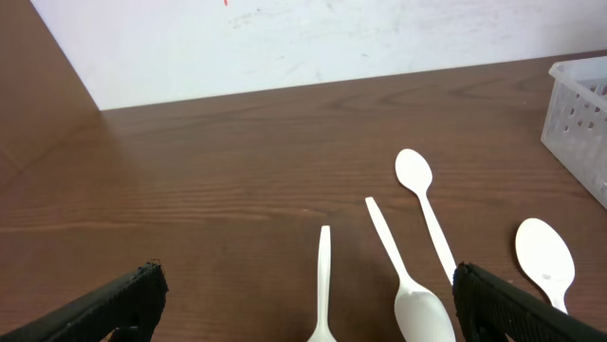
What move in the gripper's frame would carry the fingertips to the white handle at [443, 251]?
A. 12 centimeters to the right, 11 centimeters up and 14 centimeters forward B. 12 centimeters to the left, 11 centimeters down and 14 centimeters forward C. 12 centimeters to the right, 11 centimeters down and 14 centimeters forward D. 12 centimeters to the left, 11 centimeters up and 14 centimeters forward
C.
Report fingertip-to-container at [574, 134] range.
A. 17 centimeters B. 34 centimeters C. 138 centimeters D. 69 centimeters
B.
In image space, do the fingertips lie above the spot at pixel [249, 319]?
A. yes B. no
A.
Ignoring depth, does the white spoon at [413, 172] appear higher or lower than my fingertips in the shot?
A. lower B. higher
B.
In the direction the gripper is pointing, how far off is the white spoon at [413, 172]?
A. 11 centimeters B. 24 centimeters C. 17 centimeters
B.
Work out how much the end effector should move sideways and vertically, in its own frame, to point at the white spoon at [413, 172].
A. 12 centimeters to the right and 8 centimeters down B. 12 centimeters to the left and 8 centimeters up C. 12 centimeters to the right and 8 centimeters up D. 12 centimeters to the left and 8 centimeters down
A.
